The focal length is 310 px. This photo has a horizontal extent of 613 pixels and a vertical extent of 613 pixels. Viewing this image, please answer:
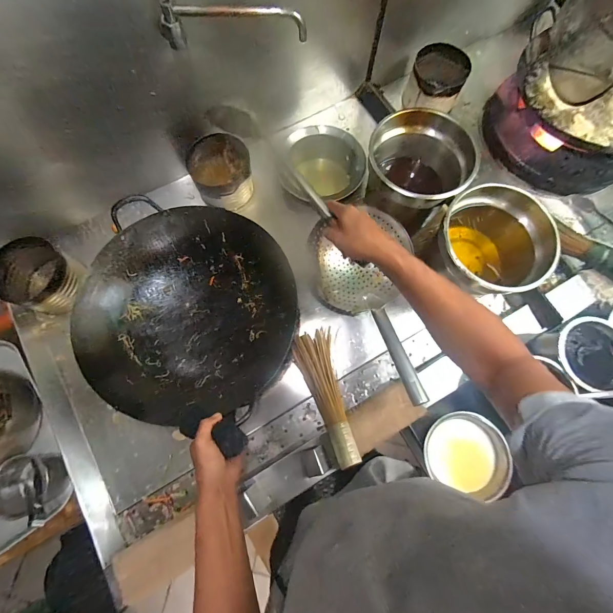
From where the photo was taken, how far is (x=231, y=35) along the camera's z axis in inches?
32.60

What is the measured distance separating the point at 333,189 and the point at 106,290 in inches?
26.71

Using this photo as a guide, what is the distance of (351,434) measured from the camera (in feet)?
2.147

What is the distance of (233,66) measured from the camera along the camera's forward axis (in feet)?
2.874

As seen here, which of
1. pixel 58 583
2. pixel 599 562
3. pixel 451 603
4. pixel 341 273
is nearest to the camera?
pixel 599 562

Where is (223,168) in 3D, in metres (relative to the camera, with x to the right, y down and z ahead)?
(-0.216, -0.358, 0.813)

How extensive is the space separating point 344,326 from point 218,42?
0.817 meters

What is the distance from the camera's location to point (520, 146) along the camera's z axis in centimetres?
85.0

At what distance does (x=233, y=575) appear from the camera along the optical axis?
1.358 ft

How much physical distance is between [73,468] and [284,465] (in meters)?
0.452

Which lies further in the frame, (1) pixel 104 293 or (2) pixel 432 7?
(2) pixel 432 7

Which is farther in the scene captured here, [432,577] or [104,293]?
[104,293]

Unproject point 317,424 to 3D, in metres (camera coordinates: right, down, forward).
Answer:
(0.024, 0.275, 0.731)

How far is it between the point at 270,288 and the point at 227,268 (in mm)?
120

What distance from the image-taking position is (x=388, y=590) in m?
0.241

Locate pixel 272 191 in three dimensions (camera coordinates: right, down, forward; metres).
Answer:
(-0.097, -0.327, 0.891)

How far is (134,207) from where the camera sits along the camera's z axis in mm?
867

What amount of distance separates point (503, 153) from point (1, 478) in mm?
1462

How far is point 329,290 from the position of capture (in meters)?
0.756

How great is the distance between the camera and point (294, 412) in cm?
74.8

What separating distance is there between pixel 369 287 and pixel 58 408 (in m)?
0.771

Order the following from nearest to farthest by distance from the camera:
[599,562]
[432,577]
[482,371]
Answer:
[599,562] → [432,577] → [482,371]
